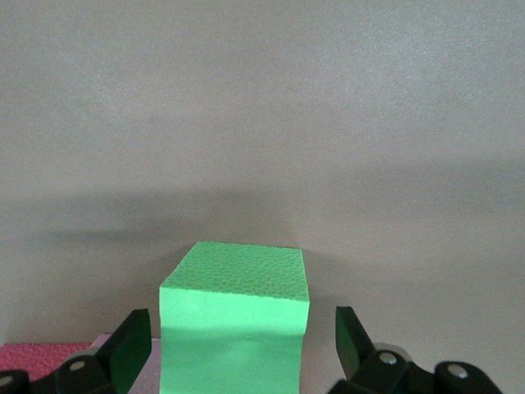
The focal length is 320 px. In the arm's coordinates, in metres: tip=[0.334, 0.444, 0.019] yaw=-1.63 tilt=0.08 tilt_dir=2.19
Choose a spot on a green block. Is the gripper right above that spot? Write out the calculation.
Green block: pixel (234, 315)
Going straight down, the gripper lands at: (243, 313)
Gap right in the picture ≈ 0.003 m
Gap up in the picture ≈ 0.023 m
Picture right, in the arm's axes = (cos(yaw), sin(yaw)) = (cos(-1.63), sin(-1.63)) = (-0.059, -0.998)
Picture up, in the arm's axes = (-sin(yaw), cos(yaw)) = (0.998, -0.059)
Move = gap right * picture right + gap up * picture up = 0.003 * (-0.059, -0.998) + 0.023 * (0.998, -0.059) = (0.023, -0.004) m
New position = tip + move = (0.334, 0.444) + (0.023, -0.004) = (0.357, 0.440) m
Length of the move = sqrt(0.023^2 + (-0.004)^2) = 0.023 m
Lined up (within 0.02 m)? 0.023 >= 0.02, so no
